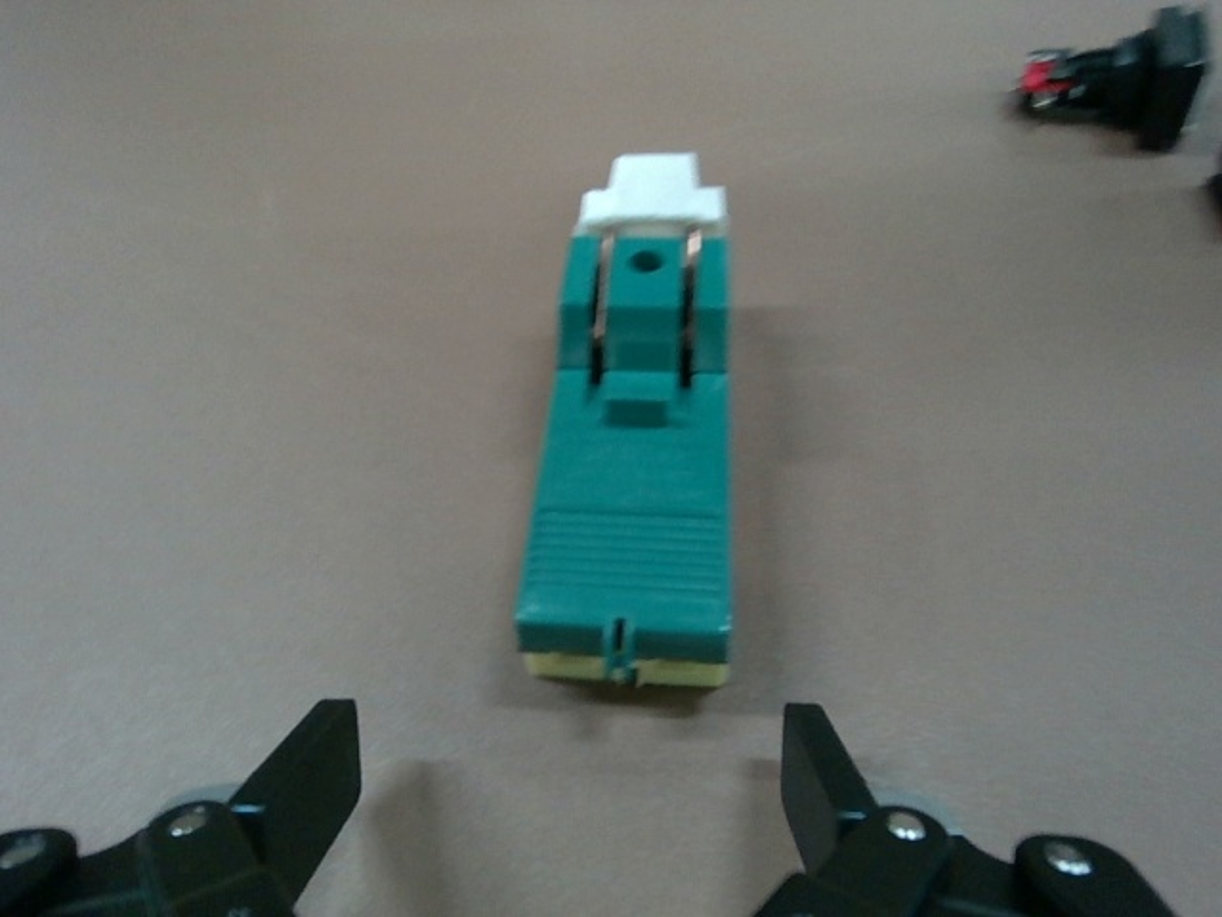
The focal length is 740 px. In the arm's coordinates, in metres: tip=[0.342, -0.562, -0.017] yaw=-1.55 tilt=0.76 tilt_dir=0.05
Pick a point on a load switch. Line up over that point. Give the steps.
Load switch: pixel (634, 478)
Going straight down, the gripper lands at: (570, 746)
Offset right in the image ≈ 0.017 m
Offset up in the image ≈ 0.047 m
Image right, in the arm's axes = (cos(yaw), sin(yaw)) = (cos(-1.55), sin(-1.55)) = (0.021, -1.000)
Image up, in the arm's axes = (-sin(yaw), cos(yaw)) = (1.000, 0.021)
Move = offset right × image right + offset up × image up = 0.017 × (0.021, -1.000) + 0.047 × (1.000, 0.021) = (0.047, -0.016) m
Goal = tip + move = (0.342, -0.562) + (0.047, -0.016) = (0.389, -0.578) m
Distance to move = √(0.047² + (-0.016)²) = 0.050 m
Lined up to begin with (within 0.02 m)? 0.050 ≥ 0.02, so no
